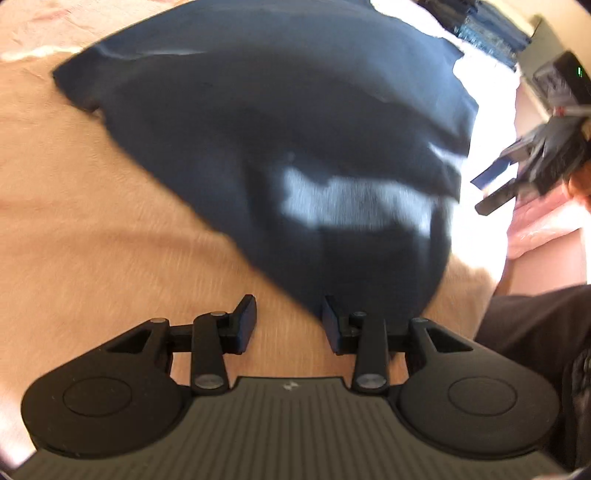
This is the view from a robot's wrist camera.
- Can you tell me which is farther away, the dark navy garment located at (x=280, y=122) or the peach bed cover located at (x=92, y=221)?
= dark navy garment
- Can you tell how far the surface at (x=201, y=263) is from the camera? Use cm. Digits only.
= 16.7
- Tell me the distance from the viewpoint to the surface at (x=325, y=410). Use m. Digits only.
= 0.052
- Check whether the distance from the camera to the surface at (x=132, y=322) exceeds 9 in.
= no
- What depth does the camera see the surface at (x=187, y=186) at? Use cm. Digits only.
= 18.2
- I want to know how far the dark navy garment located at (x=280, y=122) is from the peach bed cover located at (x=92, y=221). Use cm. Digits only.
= 16.5
